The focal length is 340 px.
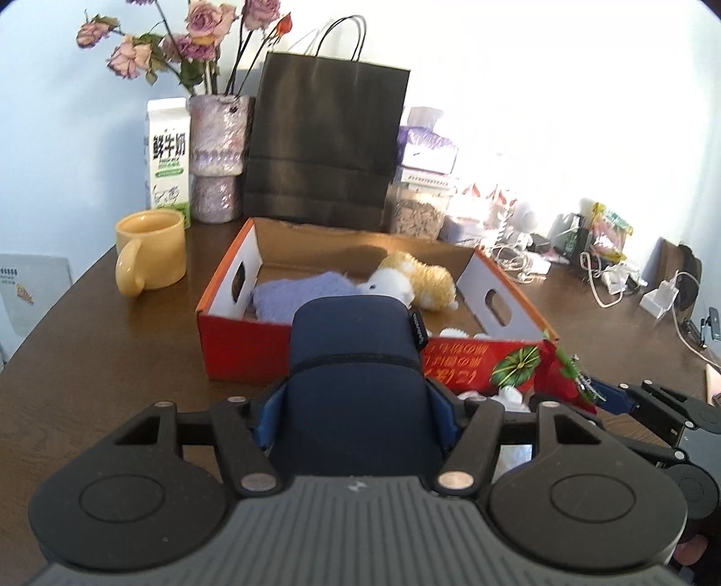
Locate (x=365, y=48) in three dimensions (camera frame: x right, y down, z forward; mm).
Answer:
(14, -503, 532)

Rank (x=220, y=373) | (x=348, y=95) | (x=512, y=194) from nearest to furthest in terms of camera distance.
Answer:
(x=220, y=373) < (x=348, y=95) < (x=512, y=194)

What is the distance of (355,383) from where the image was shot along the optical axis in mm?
118

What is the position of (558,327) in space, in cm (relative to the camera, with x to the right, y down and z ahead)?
(31.9, 4.2, 46.8)

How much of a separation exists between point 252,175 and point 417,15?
47.9 cm

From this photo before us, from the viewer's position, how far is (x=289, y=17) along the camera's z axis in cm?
33.3

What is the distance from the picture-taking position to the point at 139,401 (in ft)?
0.759

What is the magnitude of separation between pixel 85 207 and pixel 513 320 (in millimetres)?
930

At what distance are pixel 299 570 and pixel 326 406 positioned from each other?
7.5cm

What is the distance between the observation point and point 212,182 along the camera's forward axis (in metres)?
0.545

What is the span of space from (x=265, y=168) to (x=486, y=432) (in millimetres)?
572

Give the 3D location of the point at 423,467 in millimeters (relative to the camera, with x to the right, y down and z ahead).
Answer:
(21, 54, 98)

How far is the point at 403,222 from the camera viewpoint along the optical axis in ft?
2.021

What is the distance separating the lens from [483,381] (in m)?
0.301

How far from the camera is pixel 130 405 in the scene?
22.6 centimetres

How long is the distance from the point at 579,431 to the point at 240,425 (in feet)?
0.308

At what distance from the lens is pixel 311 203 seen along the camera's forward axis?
585mm

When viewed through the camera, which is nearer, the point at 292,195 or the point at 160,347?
the point at 160,347

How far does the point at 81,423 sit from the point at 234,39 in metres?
0.679

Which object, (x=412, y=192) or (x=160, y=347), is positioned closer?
(x=160, y=347)

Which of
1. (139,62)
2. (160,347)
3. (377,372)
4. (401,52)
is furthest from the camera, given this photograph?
(401,52)

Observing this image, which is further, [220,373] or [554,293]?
[554,293]

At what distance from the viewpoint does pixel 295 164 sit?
54.9 cm
